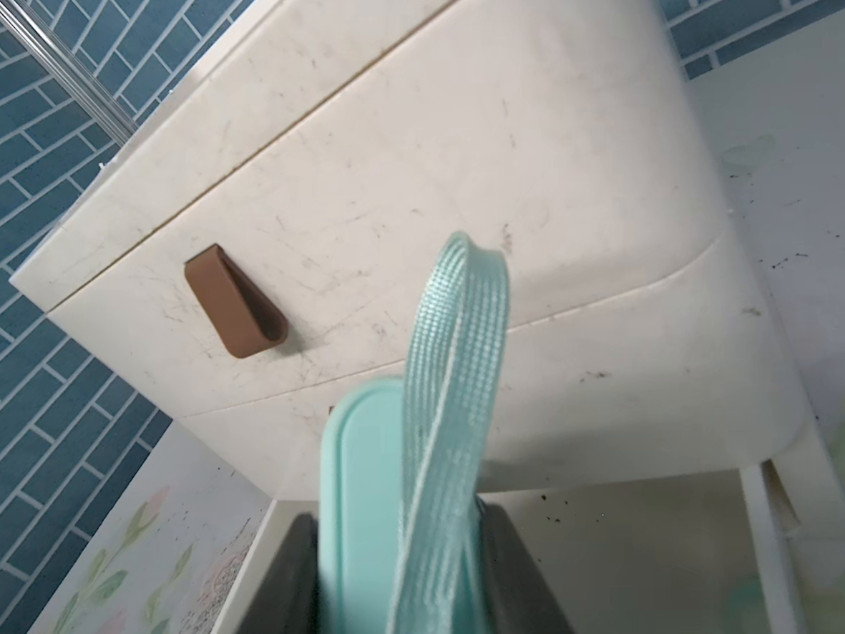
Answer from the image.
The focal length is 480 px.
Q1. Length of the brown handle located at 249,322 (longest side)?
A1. About 3.6cm, I think.

